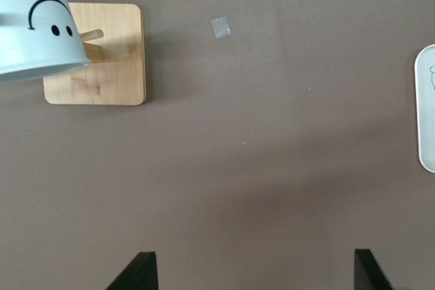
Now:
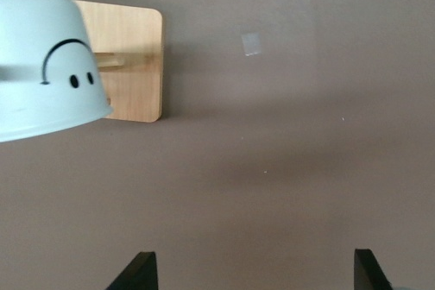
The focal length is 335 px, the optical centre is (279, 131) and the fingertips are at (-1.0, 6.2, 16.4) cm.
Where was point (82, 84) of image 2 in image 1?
[63, 34]
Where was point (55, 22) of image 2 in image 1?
out of view
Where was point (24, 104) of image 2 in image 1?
[15, 44]
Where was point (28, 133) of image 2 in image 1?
[18, 67]
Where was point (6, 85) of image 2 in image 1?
[2, 28]
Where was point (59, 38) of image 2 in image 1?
out of view
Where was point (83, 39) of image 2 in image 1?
[62, 1]
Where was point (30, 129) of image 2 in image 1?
[20, 63]
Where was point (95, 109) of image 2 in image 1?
[74, 55]
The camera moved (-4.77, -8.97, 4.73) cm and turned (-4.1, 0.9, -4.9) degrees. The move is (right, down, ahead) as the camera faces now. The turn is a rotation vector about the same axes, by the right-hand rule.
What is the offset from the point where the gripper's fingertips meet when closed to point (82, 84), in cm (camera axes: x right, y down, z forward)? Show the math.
In image 1: (63, 34)
Lens distortion: small
Without the rotation = (63, 34) rotated by (4.1, -0.9, 4.9) degrees = (60, -13)
Disparity in y = -13 - 84 = -97 px
Pixels from centre = -13 - 131 = -144 px
Depth = (focal length * move down - pixels from centre * move ahead) / disparity = (335 * (-8.97) - (-144) * 4.73) / (-97) = (-3004.95 - (-681.12)) / (-97) = -2323.83 / (-97) = 24.0 cm
Right of the camera = (x - centre x) * depth / focal length = (82 - 279) * 24.0 / 335 = -14.1 cm
Down from the camera = (y - centre y) * depth / focal length = (84 - 131) * 24.0 / 335 = -3.4 cm
From the fingertips = (right, down, depth) - fingertips = (-14.1, -3.4, 24.0) - (-1.0, 6.2, 16.4) = (-13.1, -9.6, 7.6) cm
Between the fingers? no
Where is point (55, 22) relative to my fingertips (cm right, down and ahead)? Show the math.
In image 1: out of view, so can't triangulate
Estimated depth ~ 21.8 cm
Right of the camera = (x - centre x) * depth / focal length = (55 - 279) * 21.8 / 335 = -14.6 cm
Down from the camera = (y - centre y) * depth / focal length = (22 - 131) * 21.8 / 335 = -7.1 cm
From the fingertips = (right, down, depth) - fingertips = (-14.6, -7.1, 21.8) - (-1.0, 6.2, 16.4) = (-13.6, -13.3, 5.4) cm
Between the fingers? no
